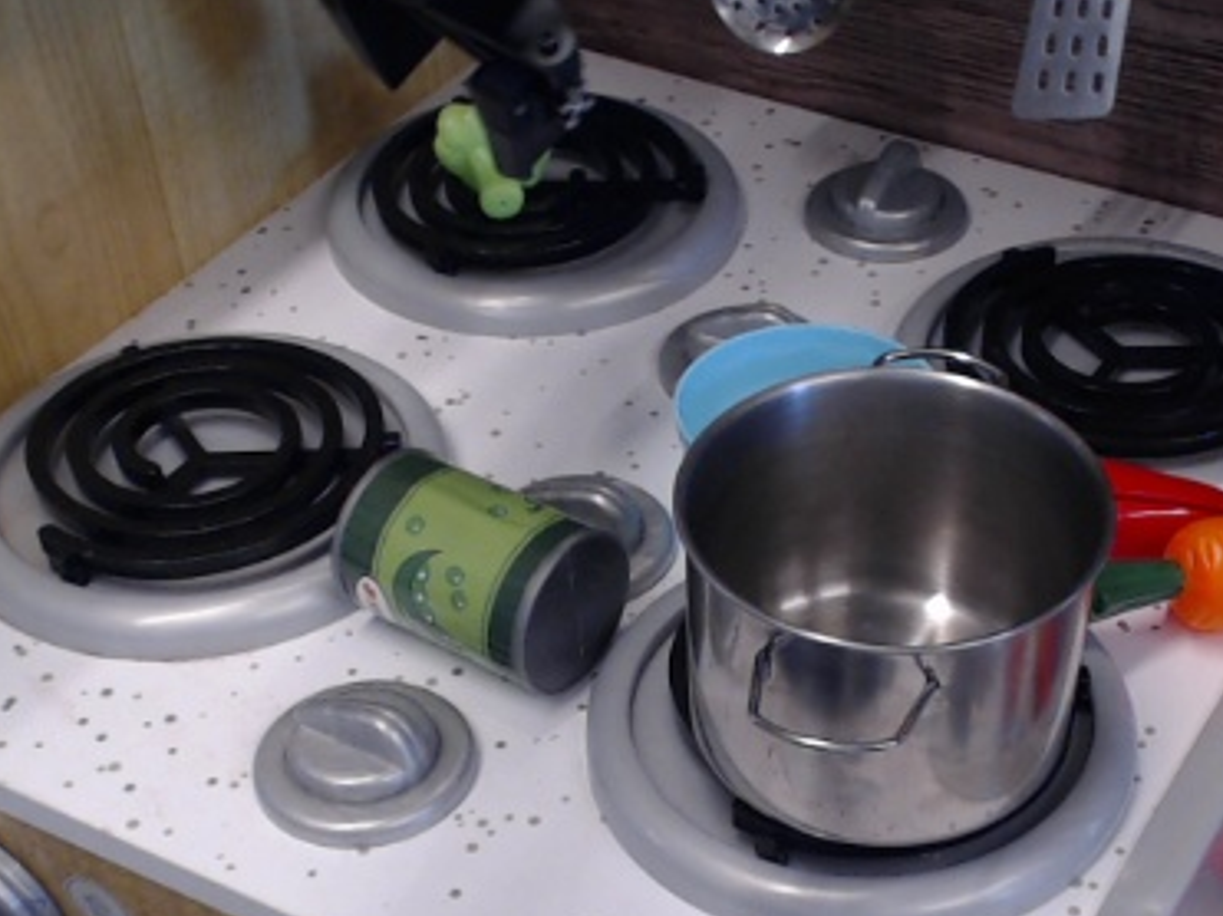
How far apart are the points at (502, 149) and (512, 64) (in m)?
0.035
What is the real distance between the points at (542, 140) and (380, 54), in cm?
5.5
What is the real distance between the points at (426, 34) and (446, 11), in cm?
7.6
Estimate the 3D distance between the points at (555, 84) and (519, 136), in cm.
2.3
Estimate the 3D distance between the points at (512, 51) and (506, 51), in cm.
0.2
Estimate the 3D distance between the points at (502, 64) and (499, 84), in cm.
0.5
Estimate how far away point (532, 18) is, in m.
0.495
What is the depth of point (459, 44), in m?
0.522
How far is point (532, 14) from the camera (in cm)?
49.6
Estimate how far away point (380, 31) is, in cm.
55.2
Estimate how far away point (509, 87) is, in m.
0.507
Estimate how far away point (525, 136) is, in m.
0.523
